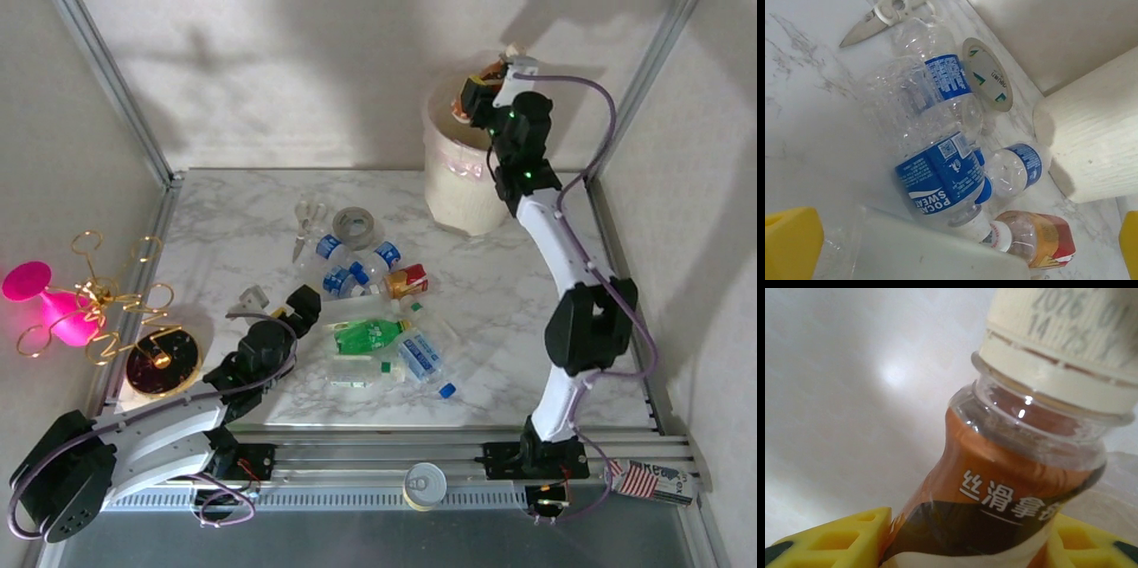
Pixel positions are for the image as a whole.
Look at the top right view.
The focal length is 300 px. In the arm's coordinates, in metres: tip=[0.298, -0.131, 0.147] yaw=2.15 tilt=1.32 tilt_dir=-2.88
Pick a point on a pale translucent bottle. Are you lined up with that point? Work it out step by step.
Pale translucent bottle: at (937, 274)
Where the gripper would land if lowered straight down: (781, 277)
Gap right in the image ~ 0.065 m
Gap up in the image ~ 0.006 m
Image right, in the arm's axes = (cos(yaw), sin(yaw)) = (cos(2.15), sin(2.15)) = (-0.547, 0.837)
Image up, in the arm's axes = (-sin(yaw), cos(yaw)) = (-0.837, -0.547)
Move = gap right * image right + gap up * image up = 0.065 * (-0.547, 0.837) + 0.006 * (-0.837, -0.547) = (-0.041, 0.051) m
Target = tip + move = (0.298, -0.131) + (-0.041, 0.051) = (0.257, -0.080) m
Distance to move = sqrt((-0.041)**2 + 0.051**2) = 0.065 m
Lined up (within 0.02 m)? 0.065 >= 0.02, so no
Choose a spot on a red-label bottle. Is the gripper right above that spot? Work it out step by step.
Red-label bottle: at (1045, 236)
Where the gripper would land if lowered straight down: (781, 277)
Gap right in the image ~ 0.210 m
Gap up in the image ~ 0.066 m
Image right, in the arm's axes = (cos(yaw), sin(yaw)) = (cos(2.15), sin(2.15)) = (-0.547, 0.837)
Image up, in the arm's axes = (-sin(yaw), cos(yaw)) = (-0.837, -0.547)
Move = gap right * image right + gap up * image up = 0.210 * (-0.547, 0.837) + 0.066 * (-0.837, -0.547) = (-0.170, 0.140) m
Target = tip + move = (0.298, -0.131) + (-0.170, 0.140) = (0.128, 0.009) m
Distance to move = sqrt((-0.170)**2 + 0.140**2) = 0.220 m
Lined up (within 0.02 m)? 0.220 >= 0.02, so no
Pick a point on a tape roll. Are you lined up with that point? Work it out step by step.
Tape roll: at (987, 72)
Where the gripper would land if lowered straight down: (781, 277)
Gap right in the image ~ 0.153 m
Gap up in the image ~ 0.278 m
Image right, in the arm's axes = (cos(yaw), sin(yaw)) = (cos(2.15), sin(2.15)) = (-0.547, 0.837)
Image up, in the arm's axes = (-sin(yaw), cos(yaw)) = (-0.837, -0.547)
Move = gap right * image right + gap up * image up = 0.153 * (-0.547, 0.837) + 0.278 * (-0.837, -0.547) = (-0.316, -0.024) m
Target = tip + move = (0.298, -0.131) + (-0.316, -0.024) = (-0.018, -0.155) m
Distance to move = sqrt((-0.316)**2 + (-0.024)**2) = 0.317 m
Lined up (within 0.02 m)? 0.317 >= 0.02, so no
